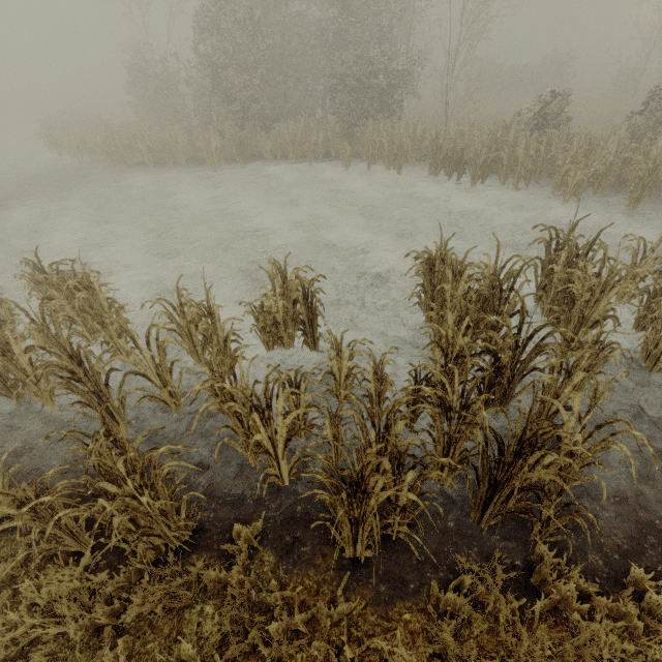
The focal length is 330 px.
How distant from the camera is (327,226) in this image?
11.3 meters

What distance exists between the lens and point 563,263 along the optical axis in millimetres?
6020

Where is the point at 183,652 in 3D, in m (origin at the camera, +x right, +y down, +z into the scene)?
(-1.29, 2.81, 2.90)

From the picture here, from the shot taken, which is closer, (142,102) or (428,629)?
(428,629)

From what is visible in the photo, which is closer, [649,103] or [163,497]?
[163,497]

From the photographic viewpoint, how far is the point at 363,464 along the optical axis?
8.76 feet

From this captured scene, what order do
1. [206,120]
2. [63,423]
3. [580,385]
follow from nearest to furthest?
[580,385]
[63,423]
[206,120]

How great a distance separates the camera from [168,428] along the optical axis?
514cm

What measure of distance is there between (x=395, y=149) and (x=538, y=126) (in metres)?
6.51

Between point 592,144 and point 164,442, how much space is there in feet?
49.4

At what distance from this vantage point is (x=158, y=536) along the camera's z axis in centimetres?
356

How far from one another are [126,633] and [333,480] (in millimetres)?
2704

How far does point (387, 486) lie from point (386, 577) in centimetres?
110

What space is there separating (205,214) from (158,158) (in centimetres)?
996

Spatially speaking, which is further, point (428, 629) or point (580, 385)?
point (580, 385)

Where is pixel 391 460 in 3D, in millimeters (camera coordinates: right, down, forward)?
(601, 1289, 3287)

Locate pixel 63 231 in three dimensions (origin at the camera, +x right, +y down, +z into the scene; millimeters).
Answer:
(-9940, -3711, 12305)

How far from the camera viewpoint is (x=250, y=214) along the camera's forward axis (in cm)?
1262

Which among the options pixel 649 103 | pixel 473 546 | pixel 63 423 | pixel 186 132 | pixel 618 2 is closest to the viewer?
pixel 473 546

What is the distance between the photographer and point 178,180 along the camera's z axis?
16859 mm

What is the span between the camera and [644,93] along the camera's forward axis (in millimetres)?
28672

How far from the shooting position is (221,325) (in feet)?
16.9

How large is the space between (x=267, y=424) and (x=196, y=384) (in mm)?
2830
